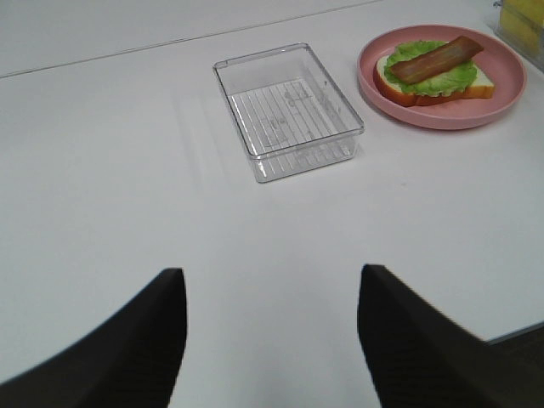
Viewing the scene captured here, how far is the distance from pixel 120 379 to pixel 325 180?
415 millimetres

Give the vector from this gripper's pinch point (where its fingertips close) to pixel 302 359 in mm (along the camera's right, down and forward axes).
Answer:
(26, 110, 224)

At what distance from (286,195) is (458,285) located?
7.49 inches

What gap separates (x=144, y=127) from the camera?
1.809 ft

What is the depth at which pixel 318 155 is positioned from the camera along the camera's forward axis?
478 mm

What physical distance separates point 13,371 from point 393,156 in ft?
1.41

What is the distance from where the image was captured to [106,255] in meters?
0.42

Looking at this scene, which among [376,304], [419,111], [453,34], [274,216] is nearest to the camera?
[376,304]

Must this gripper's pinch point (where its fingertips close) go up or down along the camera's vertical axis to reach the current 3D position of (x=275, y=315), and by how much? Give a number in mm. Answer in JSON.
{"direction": "down", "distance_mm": 83}

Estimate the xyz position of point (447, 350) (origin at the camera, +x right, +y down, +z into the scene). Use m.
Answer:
(0.032, 0.029, 0.075)

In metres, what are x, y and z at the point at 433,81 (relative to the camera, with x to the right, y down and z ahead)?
(0.207, -0.133, 0.539)

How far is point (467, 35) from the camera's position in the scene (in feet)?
1.97

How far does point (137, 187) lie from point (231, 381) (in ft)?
0.80

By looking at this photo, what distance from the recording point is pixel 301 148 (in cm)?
45.2

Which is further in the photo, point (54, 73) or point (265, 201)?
point (54, 73)

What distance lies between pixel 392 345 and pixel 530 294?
0.35 m

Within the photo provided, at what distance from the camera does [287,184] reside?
0.47 meters

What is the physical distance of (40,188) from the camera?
1.605 ft

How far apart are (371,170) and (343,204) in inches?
2.41

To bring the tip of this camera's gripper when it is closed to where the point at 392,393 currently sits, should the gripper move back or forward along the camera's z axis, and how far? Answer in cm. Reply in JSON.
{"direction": "back", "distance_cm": 2.5}

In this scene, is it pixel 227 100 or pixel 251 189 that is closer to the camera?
pixel 251 189

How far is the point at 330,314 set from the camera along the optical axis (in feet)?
1.21

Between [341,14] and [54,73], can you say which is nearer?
[54,73]

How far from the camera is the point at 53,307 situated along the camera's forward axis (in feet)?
1.28

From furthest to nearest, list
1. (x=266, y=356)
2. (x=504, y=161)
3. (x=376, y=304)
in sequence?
(x=504, y=161)
(x=266, y=356)
(x=376, y=304)

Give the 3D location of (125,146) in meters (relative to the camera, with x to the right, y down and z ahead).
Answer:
(-0.182, -0.049, 0.528)

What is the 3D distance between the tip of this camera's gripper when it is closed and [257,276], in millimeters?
283
